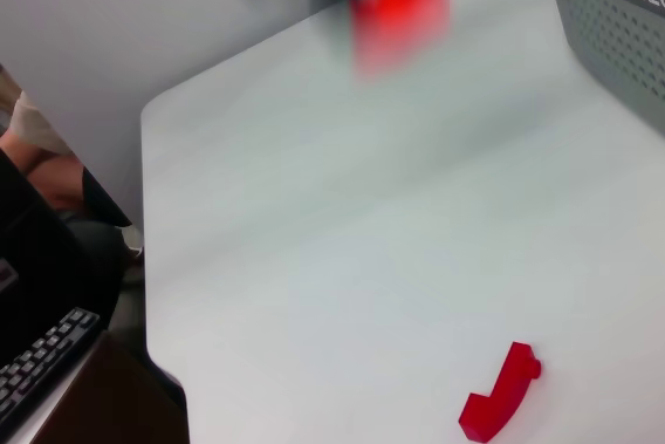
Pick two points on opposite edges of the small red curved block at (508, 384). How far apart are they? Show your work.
Real size ≈ 5.0 cm
Edges: (466, 436), (533, 354)
Apparent size = √((533 − 466)² + (436 − 354)²) = 106 px
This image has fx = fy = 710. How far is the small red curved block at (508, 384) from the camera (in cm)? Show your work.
Depth = focal length × real size / apparent size = 710 × 5.0 / 106 = 33.5 cm
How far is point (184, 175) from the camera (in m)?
0.612
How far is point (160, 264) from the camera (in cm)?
52.8
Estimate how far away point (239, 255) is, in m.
0.497
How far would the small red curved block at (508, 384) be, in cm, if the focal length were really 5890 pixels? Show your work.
Depth = focal length × real size / apparent size = 5890 × 5.0 / 106 = 277.8 cm
